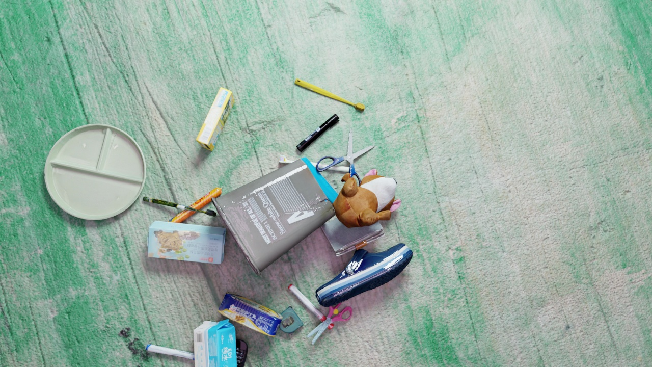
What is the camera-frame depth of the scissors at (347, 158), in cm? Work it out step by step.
Opposite edges: (316, 170), (374, 146)
Actual size parallel to the image plane ≈ 15.4 cm
Apparent size = √((374 − 316)² + (170 − 146)²) = 63 px
Focal length ≈ 470 px
Distance from the camera = focal length × actual size / apparent size = 470 × 15.4 / 63 = 114.9 cm
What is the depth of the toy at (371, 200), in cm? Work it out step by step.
Opposite edges: (334, 201), (401, 201)
Actual size parallel to the image plane ≈ 15.6 cm
Apparent size = 401 − 334 = 67 px
Distance from the camera = focal length × actual size / apparent size = 470 × 15.6 / 67 = 109.4 cm
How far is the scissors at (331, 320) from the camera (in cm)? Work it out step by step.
Opposite edges: (307, 336), (350, 306)
Actual size parallel to the image plane ≈ 12.7 cm
Apparent size = √((350 − 307)² + (336 − 306)²) = 52 px
Distance from the camera = focal length × actual size / apparent size = 470 × 12.7 / 52 = 114.8 cm
